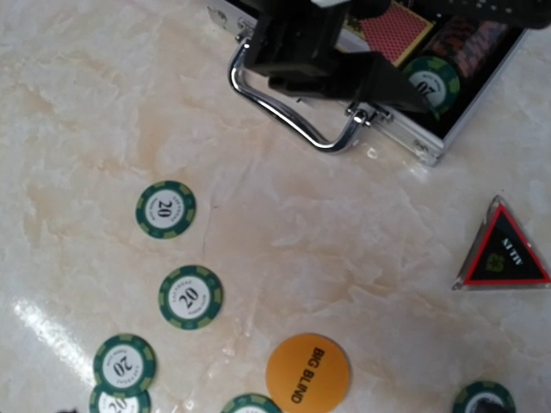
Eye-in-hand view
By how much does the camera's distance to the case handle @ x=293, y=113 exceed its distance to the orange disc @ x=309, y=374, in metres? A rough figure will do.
approximately 0.05 metres
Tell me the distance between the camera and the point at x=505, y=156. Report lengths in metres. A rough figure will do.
approximately 0.28 metres
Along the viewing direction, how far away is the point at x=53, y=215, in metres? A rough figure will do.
approximately 0.29 metres
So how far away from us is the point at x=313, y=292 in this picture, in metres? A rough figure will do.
approximately 0.26 metres
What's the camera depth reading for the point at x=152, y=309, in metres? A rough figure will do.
approximately 0.27 metres
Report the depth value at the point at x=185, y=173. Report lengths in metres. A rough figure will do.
approximately 0.29 metres
